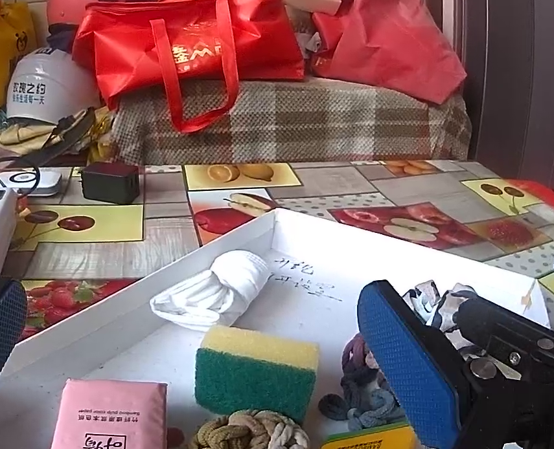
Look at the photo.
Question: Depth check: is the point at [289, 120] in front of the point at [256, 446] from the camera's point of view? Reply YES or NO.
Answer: NO

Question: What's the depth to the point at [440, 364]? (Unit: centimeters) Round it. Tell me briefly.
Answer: 8 centimeters.

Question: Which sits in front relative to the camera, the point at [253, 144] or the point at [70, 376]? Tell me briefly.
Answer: Pretty sure it's the point at [70, 376].

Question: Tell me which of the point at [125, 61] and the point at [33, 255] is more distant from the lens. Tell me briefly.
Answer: I think the point at [125, 61].

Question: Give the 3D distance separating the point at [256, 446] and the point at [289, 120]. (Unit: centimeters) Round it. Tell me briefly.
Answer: About 62 centimeters.

